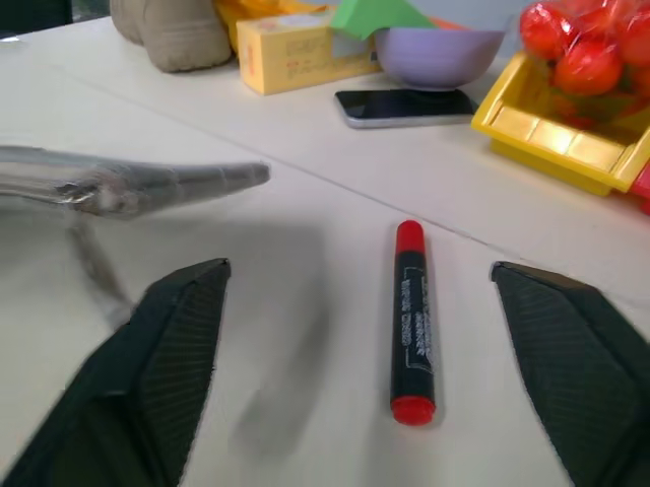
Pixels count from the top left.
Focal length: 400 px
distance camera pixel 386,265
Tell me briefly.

The depth of pixel 386,265 is 23.4 centimetres.

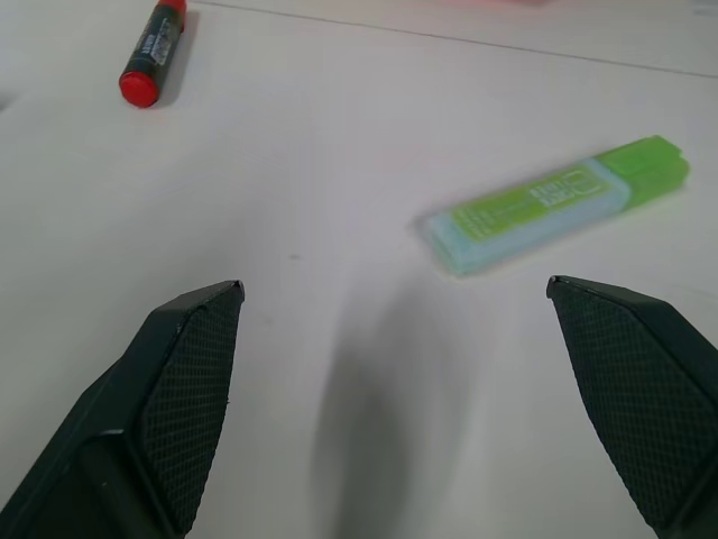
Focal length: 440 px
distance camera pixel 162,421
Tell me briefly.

The depth of pixel 162,421 is 6.2 centimetres.

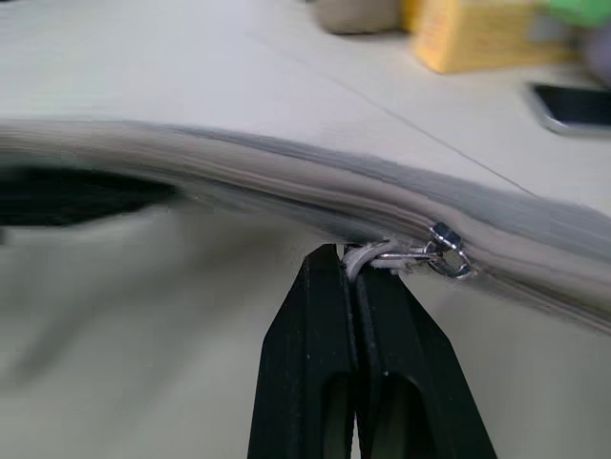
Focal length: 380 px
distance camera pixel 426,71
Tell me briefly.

The depth of pixel 426,71 is 36.5 centimetres.

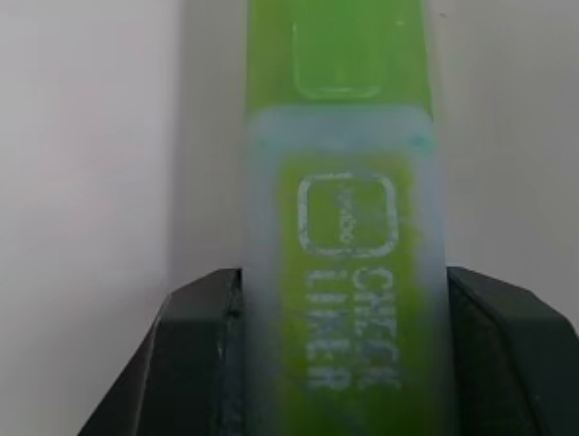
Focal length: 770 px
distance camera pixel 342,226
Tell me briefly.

The depth of pixel 342,226 is 8.5 centimetres.

